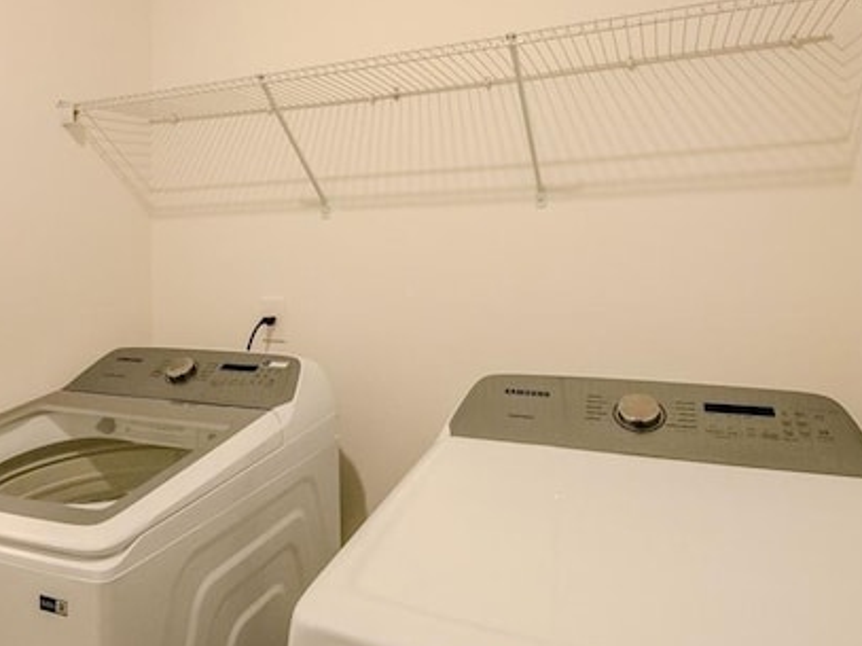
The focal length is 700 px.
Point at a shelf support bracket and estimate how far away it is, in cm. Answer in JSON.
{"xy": [526, 121], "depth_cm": 138.4}
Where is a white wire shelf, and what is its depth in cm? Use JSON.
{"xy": [526, 113], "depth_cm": 138.4}
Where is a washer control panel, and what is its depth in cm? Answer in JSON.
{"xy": [668, 422], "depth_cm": 113.2}
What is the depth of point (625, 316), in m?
1.362
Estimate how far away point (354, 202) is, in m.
1.590
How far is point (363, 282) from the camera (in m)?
1.579
